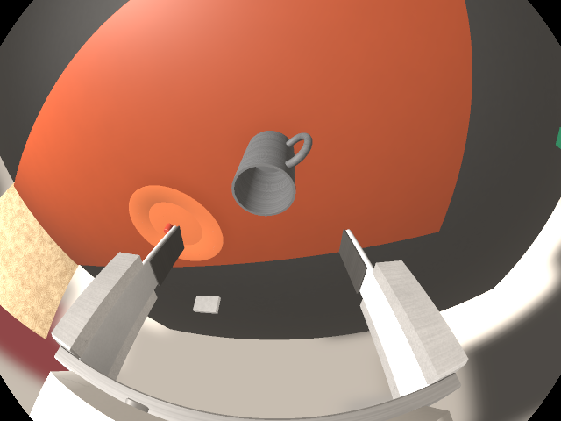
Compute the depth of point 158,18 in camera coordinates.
155 millimetres
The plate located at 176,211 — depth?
396 millimetres
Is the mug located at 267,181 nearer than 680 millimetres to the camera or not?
Yes
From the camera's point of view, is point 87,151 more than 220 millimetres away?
Yes
